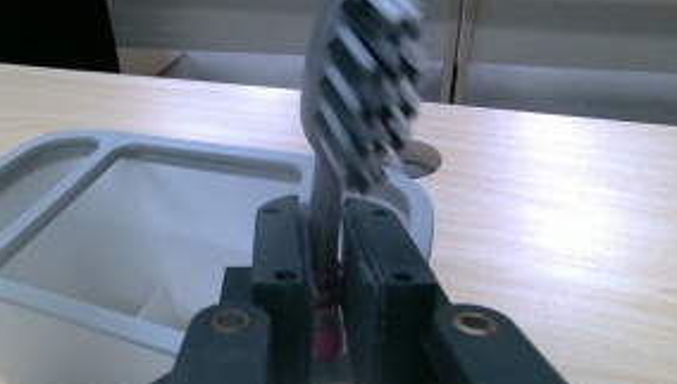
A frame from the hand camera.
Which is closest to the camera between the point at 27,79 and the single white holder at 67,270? The single white holder at 67,270
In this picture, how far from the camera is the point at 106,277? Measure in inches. 7.8 in
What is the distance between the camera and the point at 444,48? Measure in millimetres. 1545 mm
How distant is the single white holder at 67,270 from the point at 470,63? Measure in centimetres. 152.4 cm
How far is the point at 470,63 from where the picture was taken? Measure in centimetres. 156.3 cm
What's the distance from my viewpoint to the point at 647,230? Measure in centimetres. 30.8 cm
